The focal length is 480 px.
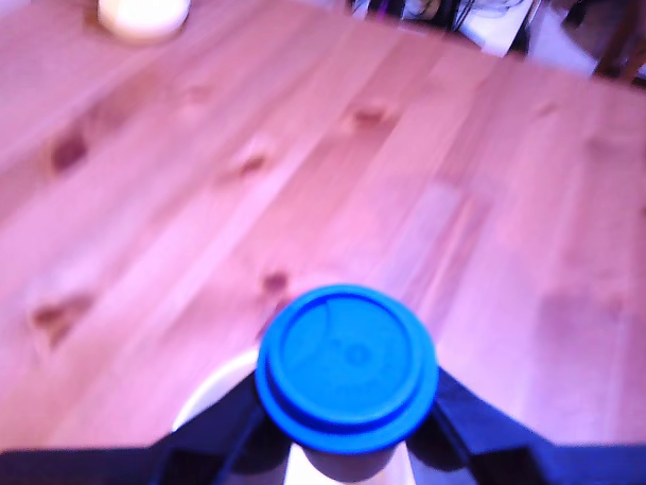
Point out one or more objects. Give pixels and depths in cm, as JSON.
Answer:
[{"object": "blue capsule", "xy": [346, 367], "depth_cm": 9.0}]

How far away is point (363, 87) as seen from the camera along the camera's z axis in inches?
15.62

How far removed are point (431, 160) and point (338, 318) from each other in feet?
0.892

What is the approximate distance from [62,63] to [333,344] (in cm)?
40.5

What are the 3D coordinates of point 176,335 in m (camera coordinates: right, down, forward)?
(-0.078, 0.050, 0.256)

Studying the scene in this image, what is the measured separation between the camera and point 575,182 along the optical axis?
343mm

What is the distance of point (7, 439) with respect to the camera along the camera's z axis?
0.219 meters

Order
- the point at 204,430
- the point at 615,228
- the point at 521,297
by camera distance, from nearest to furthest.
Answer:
1. the point at 204,430
2. the point at 521,297
3. the point at 615,228

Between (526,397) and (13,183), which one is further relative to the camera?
(13,183)

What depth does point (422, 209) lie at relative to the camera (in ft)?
1.047

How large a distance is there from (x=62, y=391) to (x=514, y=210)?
11.30 inches

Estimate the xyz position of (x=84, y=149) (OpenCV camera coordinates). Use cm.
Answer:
(-16.6, -6.5, 33.7)

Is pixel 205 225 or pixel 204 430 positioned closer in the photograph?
pixel 204 430

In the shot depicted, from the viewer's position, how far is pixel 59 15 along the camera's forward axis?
43.4 cm

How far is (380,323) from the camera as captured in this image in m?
0.097

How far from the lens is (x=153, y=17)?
41.1cm

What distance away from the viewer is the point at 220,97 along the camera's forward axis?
0.380m

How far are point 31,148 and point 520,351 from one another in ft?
1.119
